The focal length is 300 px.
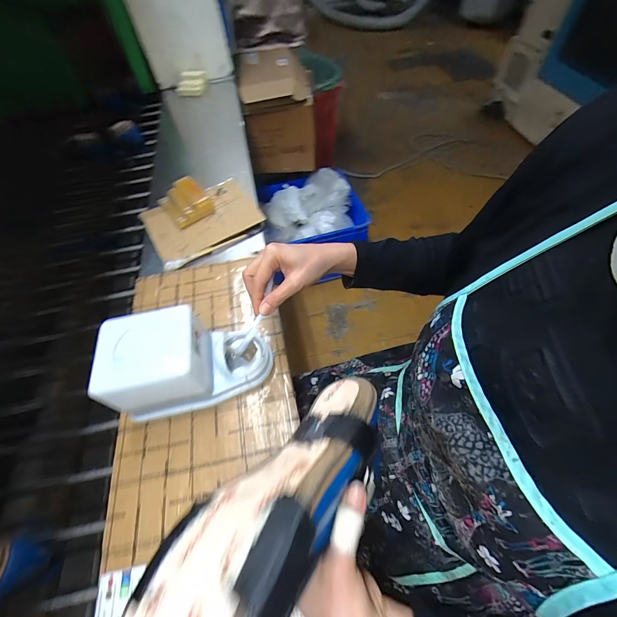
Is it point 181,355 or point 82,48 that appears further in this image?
point 82,48

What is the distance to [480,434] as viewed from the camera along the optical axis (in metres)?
0.199

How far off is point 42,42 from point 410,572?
144.5 centimetres

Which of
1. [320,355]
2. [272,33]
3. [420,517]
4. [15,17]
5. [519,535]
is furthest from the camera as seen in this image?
[272,33]

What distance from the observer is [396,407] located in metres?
0.389

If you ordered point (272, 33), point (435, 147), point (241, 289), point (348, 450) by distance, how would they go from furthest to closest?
point (435, 147) → point (272, 33) → point (241, 289) → point (348, 450)

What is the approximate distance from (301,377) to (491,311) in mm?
409

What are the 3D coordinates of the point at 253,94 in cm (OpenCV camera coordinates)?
(-19.6, -75.6, 109.6)

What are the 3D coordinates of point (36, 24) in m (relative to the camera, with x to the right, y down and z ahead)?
(-0.716, -0.746, 0.813)

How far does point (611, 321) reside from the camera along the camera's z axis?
0.143m

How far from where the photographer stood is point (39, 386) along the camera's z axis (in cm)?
49.6

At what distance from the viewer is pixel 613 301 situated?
5.74 inches

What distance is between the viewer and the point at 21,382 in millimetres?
506

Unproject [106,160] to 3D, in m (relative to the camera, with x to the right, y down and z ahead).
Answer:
(-0.574, -0.419, 0.868)

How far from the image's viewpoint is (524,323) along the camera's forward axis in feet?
0.603

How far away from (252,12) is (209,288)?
2061 mm

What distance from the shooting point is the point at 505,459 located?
7.04 inches

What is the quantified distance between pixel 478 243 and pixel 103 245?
29.26 inches

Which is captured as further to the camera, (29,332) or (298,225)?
(298,225)

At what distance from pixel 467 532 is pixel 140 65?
1365 mm

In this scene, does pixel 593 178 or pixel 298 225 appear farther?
pixel 298 225

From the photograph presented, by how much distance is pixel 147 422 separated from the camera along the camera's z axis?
39.1 cm

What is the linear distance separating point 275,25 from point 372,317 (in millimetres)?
1853
